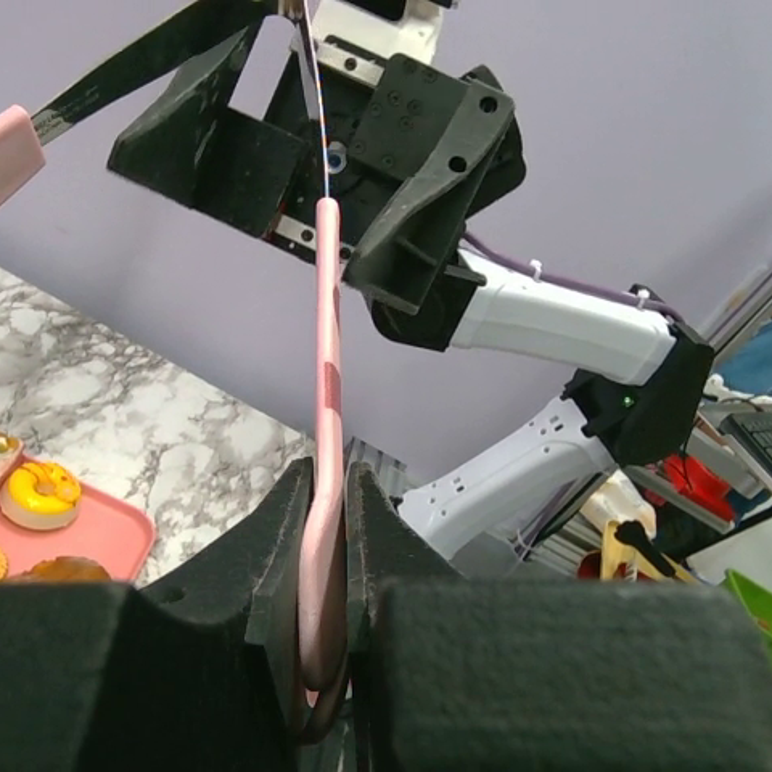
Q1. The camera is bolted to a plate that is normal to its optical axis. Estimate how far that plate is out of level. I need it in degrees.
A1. 62

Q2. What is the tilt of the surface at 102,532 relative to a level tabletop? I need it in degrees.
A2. 2

